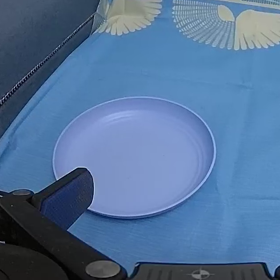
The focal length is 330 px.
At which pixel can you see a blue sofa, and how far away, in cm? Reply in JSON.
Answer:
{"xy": [17, 10], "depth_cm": 49.6}

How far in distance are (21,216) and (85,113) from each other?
0.38 meters

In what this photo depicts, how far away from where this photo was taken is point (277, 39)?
0.59 metres

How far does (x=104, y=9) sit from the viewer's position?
0.71 metres

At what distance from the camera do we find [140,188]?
0.38 m

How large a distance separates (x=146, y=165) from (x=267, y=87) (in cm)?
24.2

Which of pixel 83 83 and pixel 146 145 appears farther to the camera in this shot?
pixel 83 83

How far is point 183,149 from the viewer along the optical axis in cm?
41.6

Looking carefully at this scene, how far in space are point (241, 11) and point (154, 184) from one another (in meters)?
0.47

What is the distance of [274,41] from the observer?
0.58 meters

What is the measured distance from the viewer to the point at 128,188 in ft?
1.26

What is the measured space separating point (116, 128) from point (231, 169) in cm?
16.5

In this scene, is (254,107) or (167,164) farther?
(254,107)

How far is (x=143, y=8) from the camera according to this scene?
71.2cm

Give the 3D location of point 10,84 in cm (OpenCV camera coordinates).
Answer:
(-20.3, -7.9, 48.3)

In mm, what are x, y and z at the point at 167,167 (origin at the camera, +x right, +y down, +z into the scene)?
(33, 33, 399)

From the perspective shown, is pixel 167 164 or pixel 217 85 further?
pixel 217 85

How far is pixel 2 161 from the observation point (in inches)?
16.87
